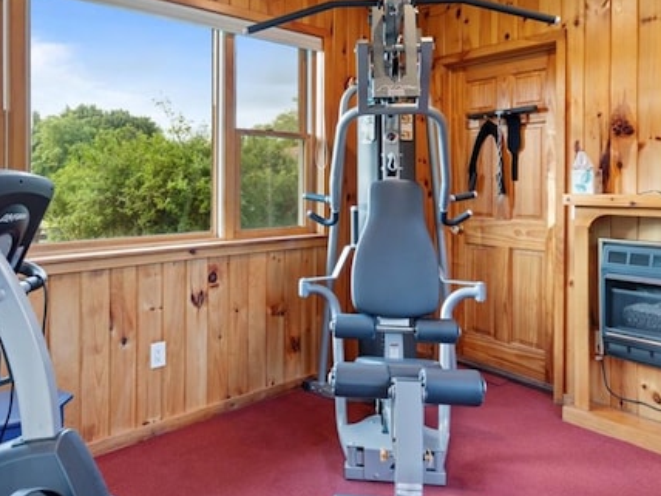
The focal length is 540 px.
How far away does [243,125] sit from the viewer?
2966 millimetres

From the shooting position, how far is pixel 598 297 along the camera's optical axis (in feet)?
9.22

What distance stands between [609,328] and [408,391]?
167 centimetres

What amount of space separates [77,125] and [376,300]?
152 centimetres

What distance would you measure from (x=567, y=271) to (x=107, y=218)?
2427 millimetres

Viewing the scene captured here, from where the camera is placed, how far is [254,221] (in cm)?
308

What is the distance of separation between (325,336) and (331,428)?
1.74 ft

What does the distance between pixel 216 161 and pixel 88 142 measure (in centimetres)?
68

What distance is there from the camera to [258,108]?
3.04 metres

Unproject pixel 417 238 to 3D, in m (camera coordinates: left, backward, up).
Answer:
(-0.36, -2.25, 0.04)

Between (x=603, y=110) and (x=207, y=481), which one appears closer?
(x=207, y=481)

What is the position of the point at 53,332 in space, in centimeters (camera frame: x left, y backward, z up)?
(117, -226, -35)

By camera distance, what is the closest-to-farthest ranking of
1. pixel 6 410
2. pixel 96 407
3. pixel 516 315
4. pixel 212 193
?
pixel 6 410
pixel 96 407
pixel 212 193
pixel 516 315

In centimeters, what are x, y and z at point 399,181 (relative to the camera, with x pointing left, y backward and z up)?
(-30, -232, 29)

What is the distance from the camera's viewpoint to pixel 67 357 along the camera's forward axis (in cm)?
231

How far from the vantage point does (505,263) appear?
348 centimetres

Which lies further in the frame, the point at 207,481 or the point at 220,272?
the point at 220,272

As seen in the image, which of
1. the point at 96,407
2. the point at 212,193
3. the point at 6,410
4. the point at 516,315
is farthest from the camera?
the point at 516,315

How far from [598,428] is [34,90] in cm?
303

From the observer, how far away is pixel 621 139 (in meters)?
2.75

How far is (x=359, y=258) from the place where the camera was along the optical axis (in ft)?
7.46

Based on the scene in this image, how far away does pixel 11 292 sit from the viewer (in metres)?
1.21

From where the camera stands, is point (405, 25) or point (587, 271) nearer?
point (405, 25)
